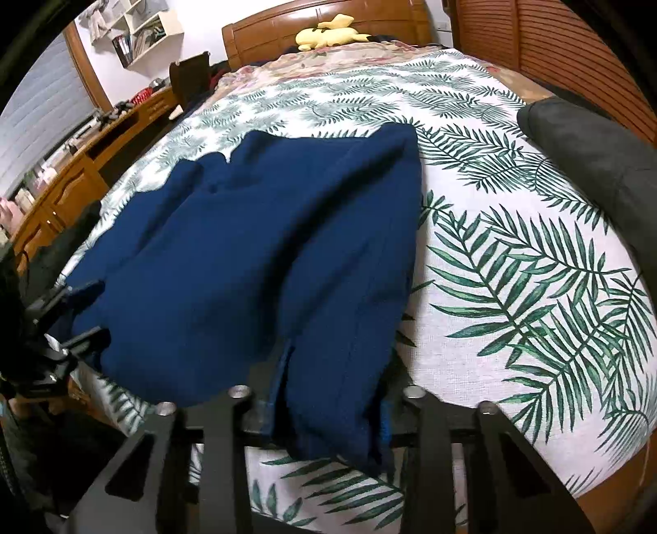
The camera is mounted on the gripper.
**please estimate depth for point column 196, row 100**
104.7 cm

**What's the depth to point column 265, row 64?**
114.0 cm

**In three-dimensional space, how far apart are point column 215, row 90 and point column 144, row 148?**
59.1 cm

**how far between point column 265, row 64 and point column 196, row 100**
49.2 cm

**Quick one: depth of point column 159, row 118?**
122.3 cm

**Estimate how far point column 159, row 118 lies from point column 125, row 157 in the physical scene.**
42.1 cm

